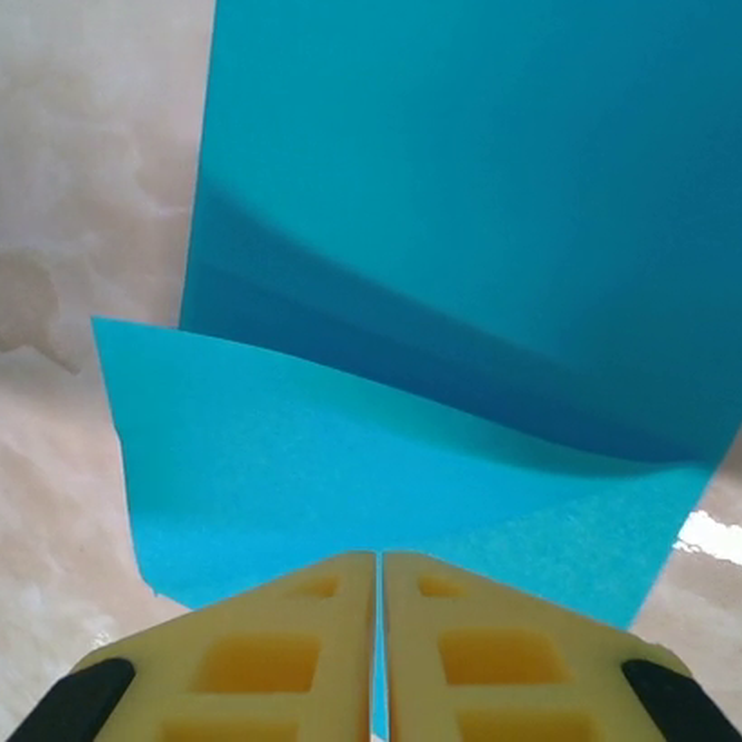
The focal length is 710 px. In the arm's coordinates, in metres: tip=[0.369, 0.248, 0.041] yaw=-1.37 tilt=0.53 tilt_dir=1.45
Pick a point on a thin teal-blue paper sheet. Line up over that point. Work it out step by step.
Thin teal-blue paper sheet: at (551, 134)
Spot straight below the gripper: (472, 477)
Gap right in the image: about 0.011 m
Gap up in the image: about 0.057 m
Image right, in the arm's axes = (cos(yaw), sin(yaw)) = (cos(-1.37), sin(-1.37)) = (0.199, -0.980)
Image up, in the arm's axes = (-sin(yaw), cos(yaw)) = (0.980, 0.199)
Move = gap right * image right + gap up * image up = 0.011 * (0.199, -0.980) + 0.057 * (0.980, 0.199) = (0.058, 0.001) m
Goal = tip + move = (0.369, 0.248) + (0.058, 0.001) = (0.427, 0.249) m
Length of the move = sqrt(0.058^2 + 0.001^2) = 0.058 m
Lined up already (within 0.02 m)? 0.058 >= 0.02, so no
